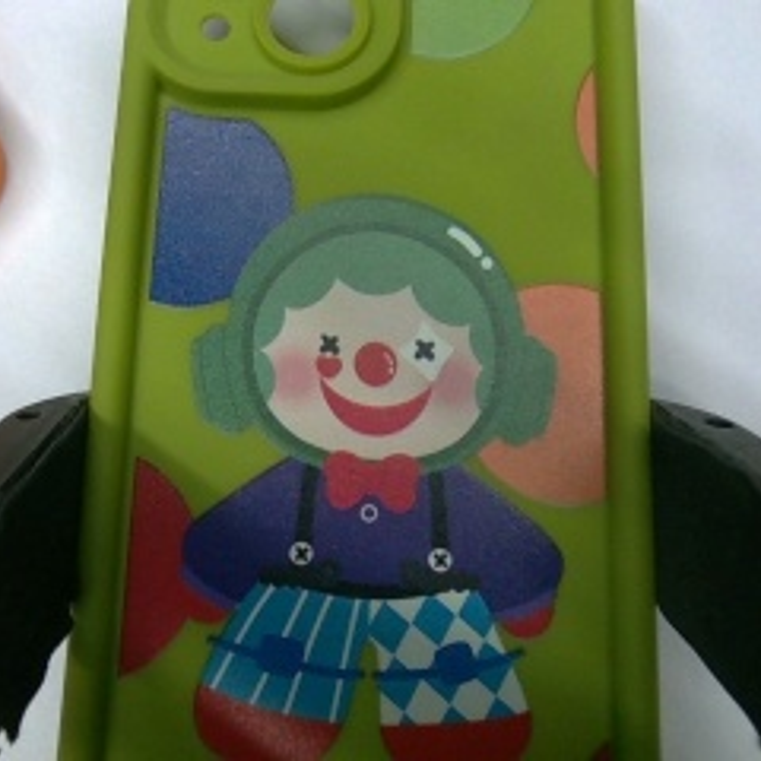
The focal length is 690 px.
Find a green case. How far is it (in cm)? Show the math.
Position in the image: (369, 594)
Edge pixels: (93, 380), (645, 380)
Size in the image = 645 - 93 = 552 px
Actual size ≈ 6.6 cm
Distance from the camera = focal length · actual size / size in the image = 690 · 6.6 / 552 = 8.2 cm
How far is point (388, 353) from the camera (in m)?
0.08
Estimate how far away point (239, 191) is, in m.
0.09
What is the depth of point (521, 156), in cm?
8.6
